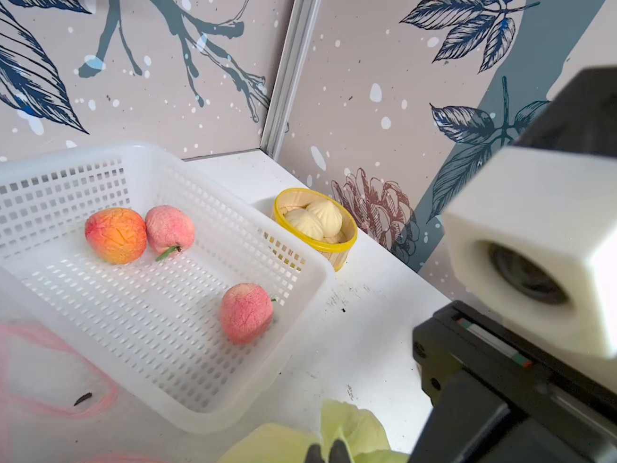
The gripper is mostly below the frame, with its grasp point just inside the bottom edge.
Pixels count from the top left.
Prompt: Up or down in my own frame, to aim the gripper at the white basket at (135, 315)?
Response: down

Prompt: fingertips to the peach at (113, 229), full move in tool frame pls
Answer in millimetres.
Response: 251 left, 38 down, 307 forward

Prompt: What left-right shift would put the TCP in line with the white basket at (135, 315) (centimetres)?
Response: 22.3 left

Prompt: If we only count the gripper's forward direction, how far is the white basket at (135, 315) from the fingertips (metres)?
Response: 0.261

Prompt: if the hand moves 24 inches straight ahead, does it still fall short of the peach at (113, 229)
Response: no

